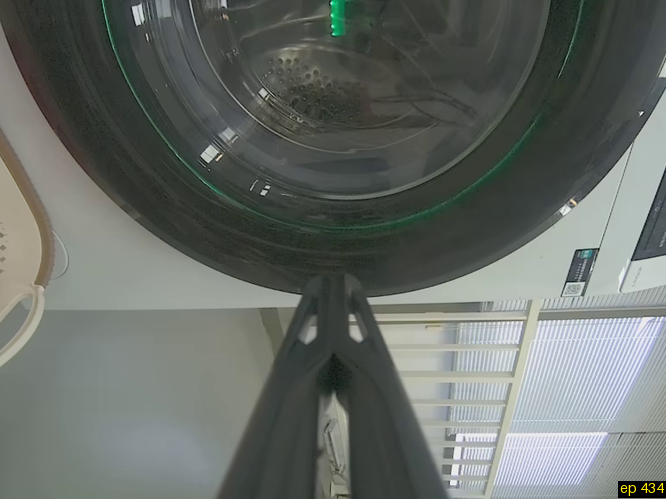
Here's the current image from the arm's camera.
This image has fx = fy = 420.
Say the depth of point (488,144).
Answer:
14.0 inches
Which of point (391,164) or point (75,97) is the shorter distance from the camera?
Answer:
point (75,97)
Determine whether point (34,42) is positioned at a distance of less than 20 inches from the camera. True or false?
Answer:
true
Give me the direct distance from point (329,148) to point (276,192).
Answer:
2.7 inches
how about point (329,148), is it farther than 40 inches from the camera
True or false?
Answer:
false
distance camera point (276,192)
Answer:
15.6 inches
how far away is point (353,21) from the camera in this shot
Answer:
13.9 inches
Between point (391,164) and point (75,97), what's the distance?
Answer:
10.8 inches
